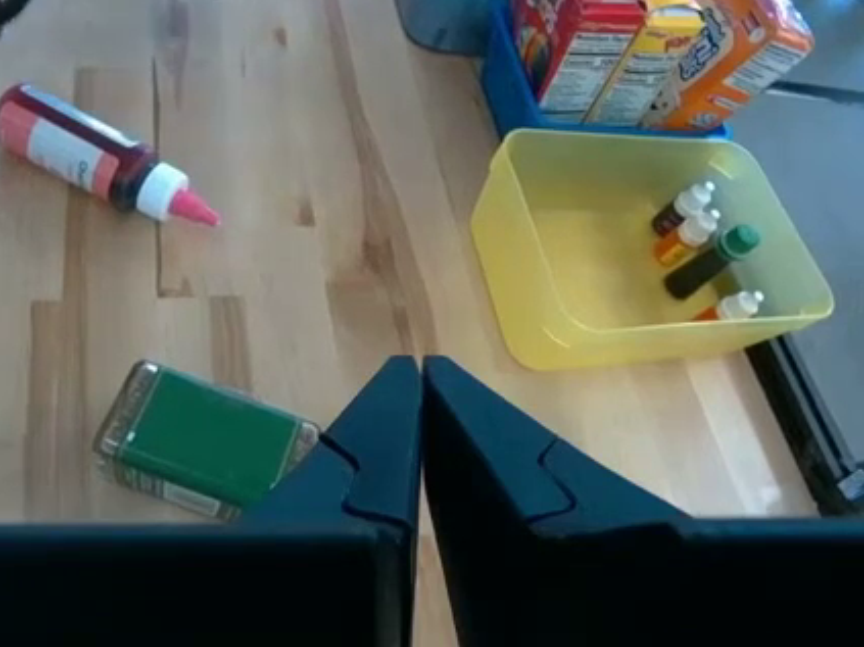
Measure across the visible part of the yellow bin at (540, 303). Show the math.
Physical span ≈ 19.1 cm
Edges: (477, 256), (794, 226)
Span in pixels = sqrt((794 - 477)^2 + (256 - 226)^2) = 318 px
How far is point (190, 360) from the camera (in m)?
0.321
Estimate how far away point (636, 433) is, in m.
0.370
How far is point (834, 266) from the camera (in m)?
1.468
